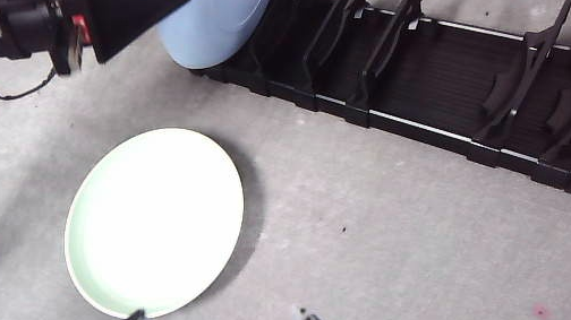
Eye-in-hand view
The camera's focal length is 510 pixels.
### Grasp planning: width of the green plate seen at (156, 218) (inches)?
approx. 7.9 in

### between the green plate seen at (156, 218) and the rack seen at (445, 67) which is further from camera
the green plate

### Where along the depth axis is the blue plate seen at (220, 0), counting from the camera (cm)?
approx. 40.7 cm

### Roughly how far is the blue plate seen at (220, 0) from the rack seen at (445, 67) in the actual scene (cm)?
approx. 21.1 cm

